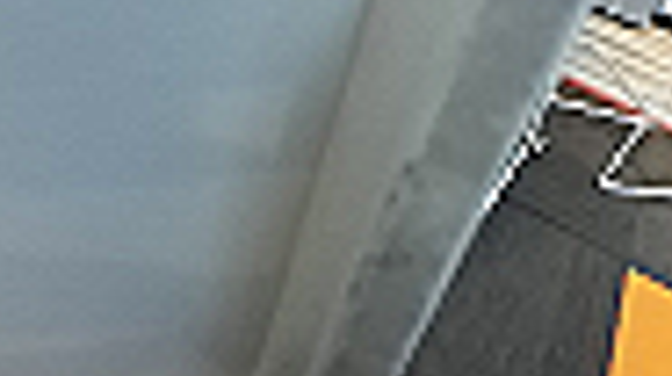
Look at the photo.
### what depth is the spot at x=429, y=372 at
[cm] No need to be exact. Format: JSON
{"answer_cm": 140}

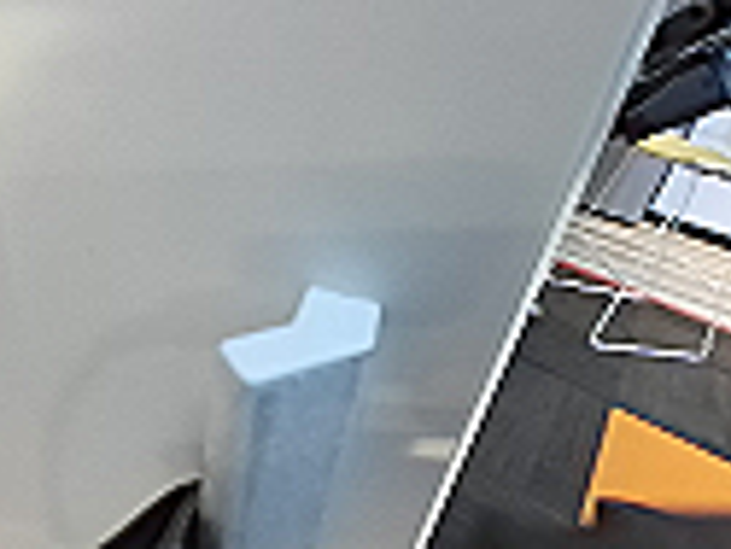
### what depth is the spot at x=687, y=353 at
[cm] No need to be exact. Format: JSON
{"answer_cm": 237}

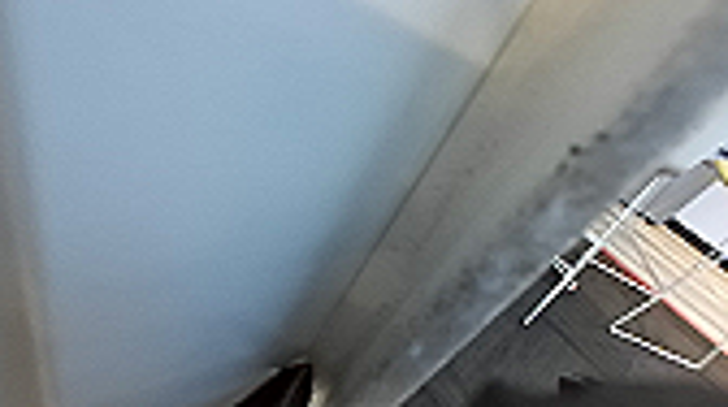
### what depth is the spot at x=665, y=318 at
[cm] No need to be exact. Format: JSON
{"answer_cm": 209}

